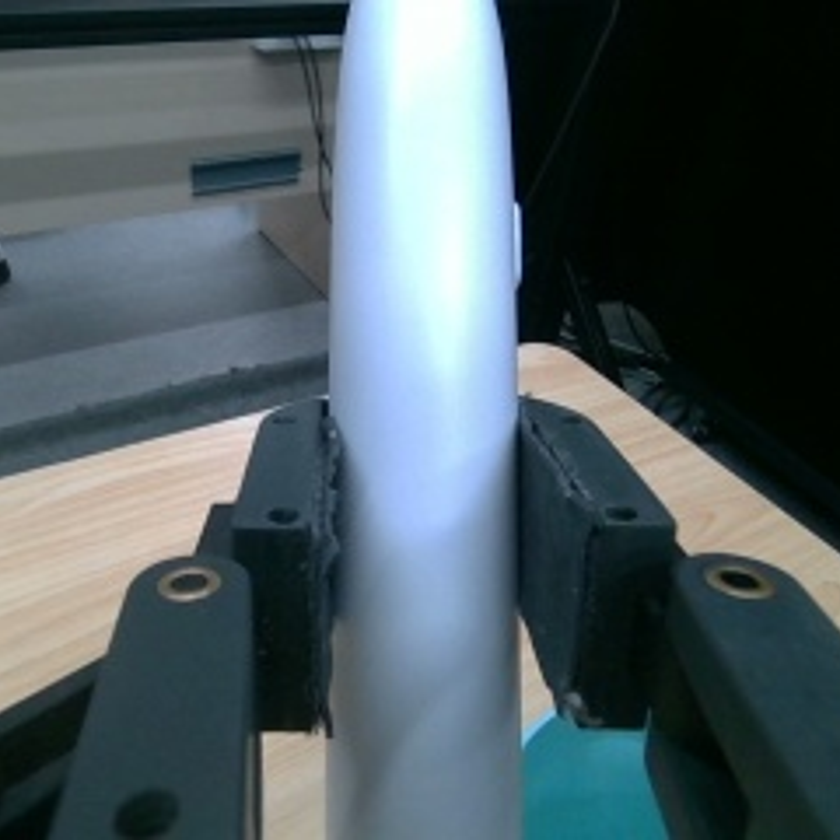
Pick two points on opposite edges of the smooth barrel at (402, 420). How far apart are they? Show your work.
True size ≈ 2.2 cm
Edge pixels: (337, 420), (512, 420)
Size in the image = 512 - 337 = 175 px
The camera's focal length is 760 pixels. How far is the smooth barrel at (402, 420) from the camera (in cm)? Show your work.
Depth = focal length × true size / size in the image = 760 × 2.2 / 175 = 9.6 cm
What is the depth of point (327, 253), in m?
1.700
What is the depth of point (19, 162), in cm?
118.2
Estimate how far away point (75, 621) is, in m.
0.325
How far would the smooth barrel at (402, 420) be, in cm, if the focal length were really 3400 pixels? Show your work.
Depth = focal length × true size / size in the image = 3400 × 2.2 / 175 = 42.7 cm
